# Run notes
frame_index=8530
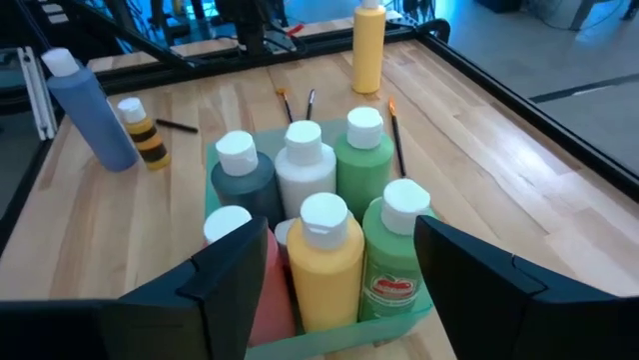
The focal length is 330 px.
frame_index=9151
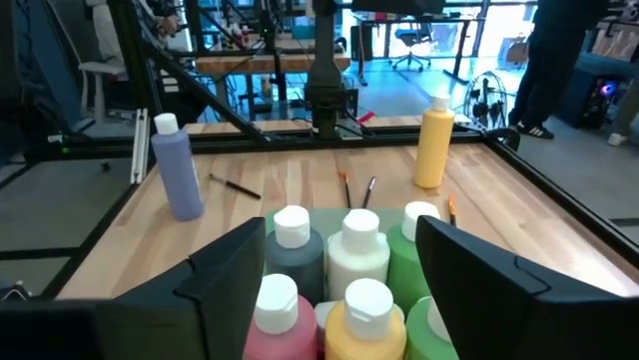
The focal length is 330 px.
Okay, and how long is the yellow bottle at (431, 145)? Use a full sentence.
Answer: The span of the yellow bottle at (431, 145) along its longest direction is 16.0 centimetres.
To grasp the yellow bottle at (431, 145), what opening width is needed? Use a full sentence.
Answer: The yellow bottle at (431, 145) has a width of 4.8 centimetres.
